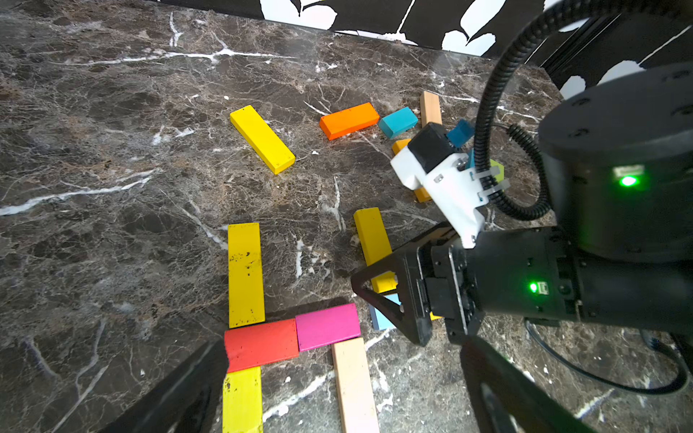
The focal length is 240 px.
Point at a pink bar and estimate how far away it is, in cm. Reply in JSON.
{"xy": [327, 326], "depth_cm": 22.7}
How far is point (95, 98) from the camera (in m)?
0.272
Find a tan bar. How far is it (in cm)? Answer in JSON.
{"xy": [355, 386], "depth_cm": 21.3}
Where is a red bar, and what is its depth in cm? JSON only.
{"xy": [261, 345], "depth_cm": 20.7}
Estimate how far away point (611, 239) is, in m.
0.105
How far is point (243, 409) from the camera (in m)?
0.188
